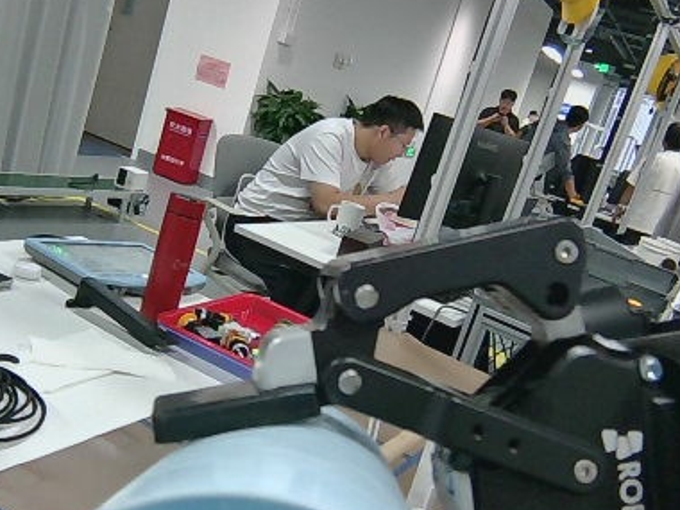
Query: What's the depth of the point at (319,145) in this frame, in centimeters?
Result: ~303.7cm.
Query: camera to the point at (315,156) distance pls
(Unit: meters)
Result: ~3.037m.
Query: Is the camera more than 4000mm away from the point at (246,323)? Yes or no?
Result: No.
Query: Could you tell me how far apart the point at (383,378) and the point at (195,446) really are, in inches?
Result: ~1.7in.
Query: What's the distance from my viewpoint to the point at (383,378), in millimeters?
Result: ~185mm.
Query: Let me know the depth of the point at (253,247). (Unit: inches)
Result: ~104.2in.
